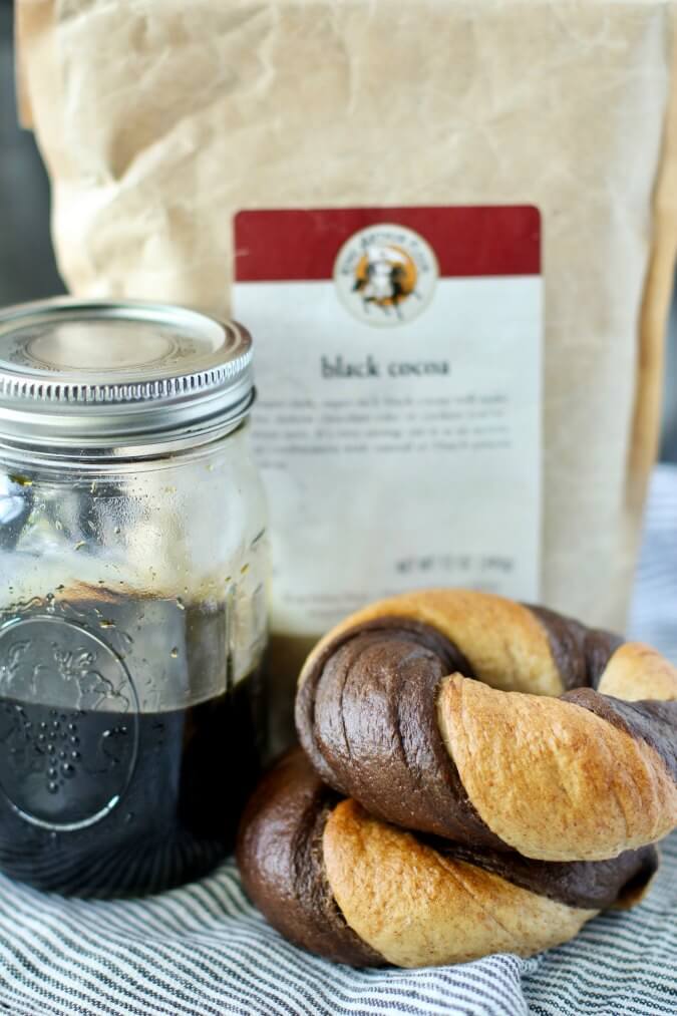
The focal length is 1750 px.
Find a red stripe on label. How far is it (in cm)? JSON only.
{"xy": [332, 227], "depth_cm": 51.0}
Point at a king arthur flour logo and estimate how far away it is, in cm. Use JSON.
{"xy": [385, 275], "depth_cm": 51.6}
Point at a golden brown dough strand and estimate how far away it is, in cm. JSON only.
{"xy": [432, 898], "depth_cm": 42.9}
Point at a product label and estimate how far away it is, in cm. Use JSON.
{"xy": [394, 401], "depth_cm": 52.6}
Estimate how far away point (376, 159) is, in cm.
50.5
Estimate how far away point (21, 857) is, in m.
0.47
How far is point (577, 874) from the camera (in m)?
0.44
